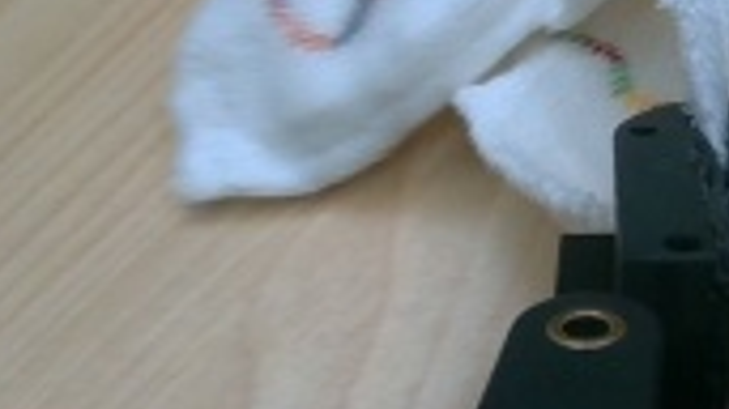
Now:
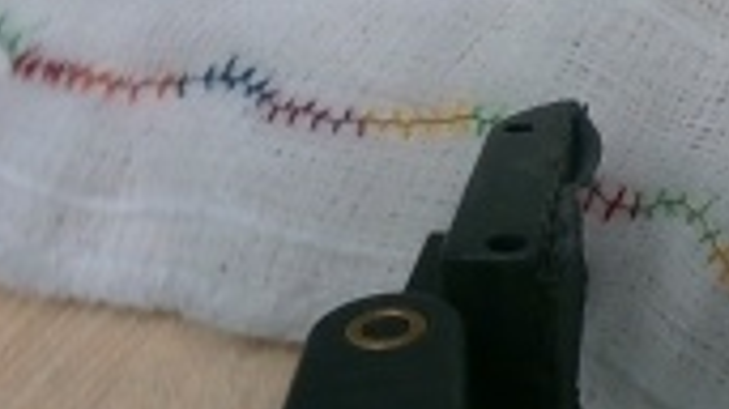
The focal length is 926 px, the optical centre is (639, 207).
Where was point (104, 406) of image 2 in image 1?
[265, 283]
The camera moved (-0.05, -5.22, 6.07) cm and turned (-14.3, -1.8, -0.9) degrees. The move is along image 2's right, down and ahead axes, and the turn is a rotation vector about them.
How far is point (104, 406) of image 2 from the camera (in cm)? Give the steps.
Same point in image 1: (265, 283)
Lens distortion: small
Corrected for the turn = (265, 283) rotated by (14.3, 1.8, 0.9) degrees = (295, 45)
Disparity in y = 45 - 406 = -361 px
Pixels from centre = 45 - 207 = -162 px
Depth = (focal length × move down - pixels from centre × move ahead) / disparity = (926 × (-5.22) - (-162) × 6.07) / (-361) = (-4833.72 - (-983.34)) / (-361) = -3850.38 / (-361) = 10.7 cm
